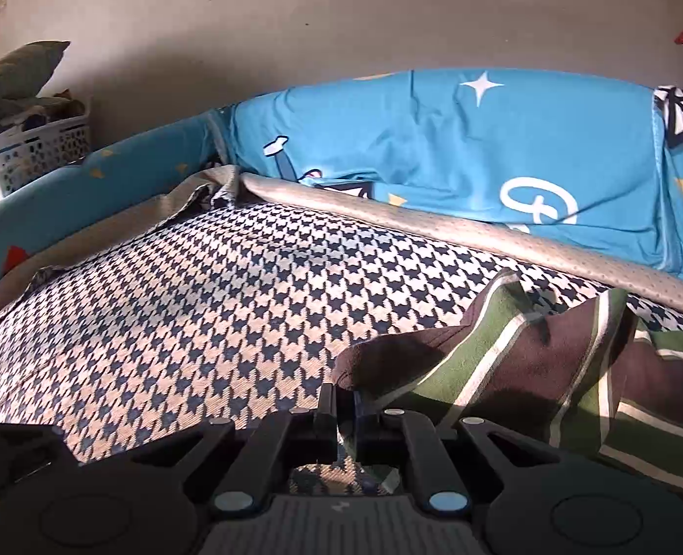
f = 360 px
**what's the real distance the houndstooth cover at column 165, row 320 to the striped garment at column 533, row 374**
300 mm

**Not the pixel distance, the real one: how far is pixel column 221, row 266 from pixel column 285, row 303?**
119 mm

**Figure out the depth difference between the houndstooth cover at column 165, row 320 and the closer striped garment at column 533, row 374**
168 mm

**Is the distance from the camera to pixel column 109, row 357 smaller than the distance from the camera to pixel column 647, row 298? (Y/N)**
N

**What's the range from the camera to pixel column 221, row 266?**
377 mm

